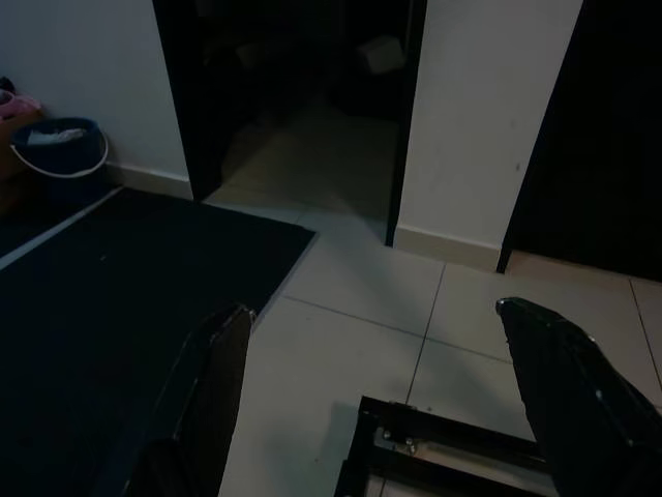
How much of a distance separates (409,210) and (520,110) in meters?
0.408

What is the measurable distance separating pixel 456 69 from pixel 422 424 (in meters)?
0.824

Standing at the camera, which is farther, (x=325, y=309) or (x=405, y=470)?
(x=325, y=309)

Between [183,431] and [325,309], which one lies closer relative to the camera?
[183,431]

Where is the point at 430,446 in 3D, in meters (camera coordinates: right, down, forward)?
(0.197, 0.401, 0.851)

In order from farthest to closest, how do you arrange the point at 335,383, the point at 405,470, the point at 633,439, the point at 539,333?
the point at 335,383
the point at 405,470
the point at 539,333
the point at 633,439

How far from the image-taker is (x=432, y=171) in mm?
1194

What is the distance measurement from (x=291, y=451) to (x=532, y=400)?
0.873 m

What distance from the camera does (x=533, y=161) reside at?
3.588 feet

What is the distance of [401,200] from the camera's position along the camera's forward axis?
1.271 m

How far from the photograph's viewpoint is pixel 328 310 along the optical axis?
3.793ft

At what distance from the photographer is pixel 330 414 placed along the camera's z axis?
0.924m

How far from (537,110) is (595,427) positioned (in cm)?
112.4

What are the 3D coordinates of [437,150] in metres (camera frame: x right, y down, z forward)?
(0.285, -0.271, 1.159)

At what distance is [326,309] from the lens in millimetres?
1156

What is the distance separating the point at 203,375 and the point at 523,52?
111.8cm

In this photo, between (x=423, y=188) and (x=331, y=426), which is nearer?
(x=331, y=426)

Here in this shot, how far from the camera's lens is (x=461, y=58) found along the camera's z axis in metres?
1.019

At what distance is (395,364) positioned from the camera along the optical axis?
3.357 ft

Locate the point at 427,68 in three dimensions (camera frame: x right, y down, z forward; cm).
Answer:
(23.8, -45.5, 105.7)

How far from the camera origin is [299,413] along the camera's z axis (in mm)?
924

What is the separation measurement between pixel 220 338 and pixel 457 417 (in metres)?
0.956

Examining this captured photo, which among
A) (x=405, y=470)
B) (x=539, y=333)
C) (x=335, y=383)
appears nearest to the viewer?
(x=539, y=333)
